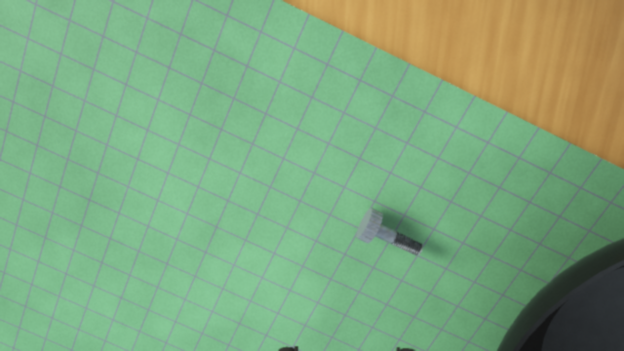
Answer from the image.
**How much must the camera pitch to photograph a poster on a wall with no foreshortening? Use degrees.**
About 71 deg.

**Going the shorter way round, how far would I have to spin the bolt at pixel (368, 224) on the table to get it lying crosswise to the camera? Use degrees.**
About 26 deg.

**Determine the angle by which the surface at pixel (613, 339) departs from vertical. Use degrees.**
About 90 deg.

